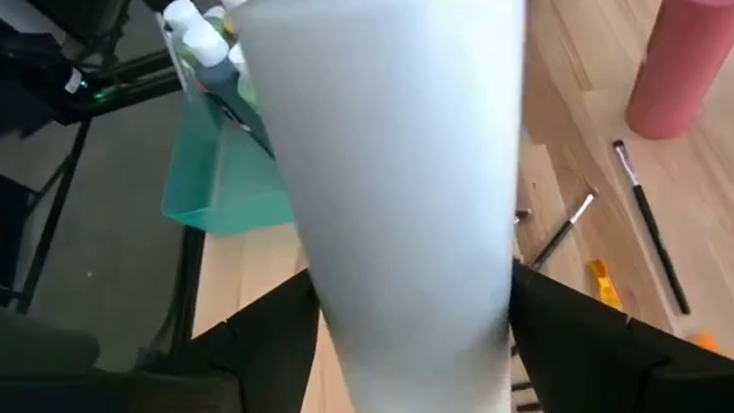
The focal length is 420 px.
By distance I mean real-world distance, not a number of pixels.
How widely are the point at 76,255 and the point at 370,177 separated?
2090mm

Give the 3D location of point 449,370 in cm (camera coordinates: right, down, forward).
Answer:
(1.9, 3.7, 9.3)

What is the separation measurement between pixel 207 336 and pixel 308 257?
27 mm

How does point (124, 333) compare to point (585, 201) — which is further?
point (124, 333)

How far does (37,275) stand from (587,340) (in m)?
2.243

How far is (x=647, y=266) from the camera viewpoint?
297mm

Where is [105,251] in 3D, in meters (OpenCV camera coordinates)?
(-1.063, 0.182, 1.706)

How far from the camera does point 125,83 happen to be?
0.594 meters

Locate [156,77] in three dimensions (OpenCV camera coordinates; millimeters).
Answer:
(-294, -181, 587)

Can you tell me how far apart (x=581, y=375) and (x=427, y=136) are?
5.1 cm

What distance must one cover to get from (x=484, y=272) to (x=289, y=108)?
0.049 meters

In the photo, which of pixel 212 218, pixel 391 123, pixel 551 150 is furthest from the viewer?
pixel 212 218

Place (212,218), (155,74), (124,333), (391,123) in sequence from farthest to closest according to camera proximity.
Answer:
1. (124,333)
2. (155,74)
3. (212,218)
4. (391,123)

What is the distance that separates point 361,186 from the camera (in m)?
0.071

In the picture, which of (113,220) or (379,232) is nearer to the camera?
(379,232)

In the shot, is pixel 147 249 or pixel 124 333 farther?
pixel 147 249

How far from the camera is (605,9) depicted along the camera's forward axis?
40.7cm

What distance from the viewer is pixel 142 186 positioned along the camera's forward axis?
5.898ft

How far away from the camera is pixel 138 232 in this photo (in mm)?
1689

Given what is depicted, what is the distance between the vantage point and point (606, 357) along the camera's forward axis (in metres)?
0.065

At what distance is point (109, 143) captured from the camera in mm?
2012

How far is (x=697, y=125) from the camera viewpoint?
1.078ft

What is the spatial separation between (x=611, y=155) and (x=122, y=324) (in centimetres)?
168.6
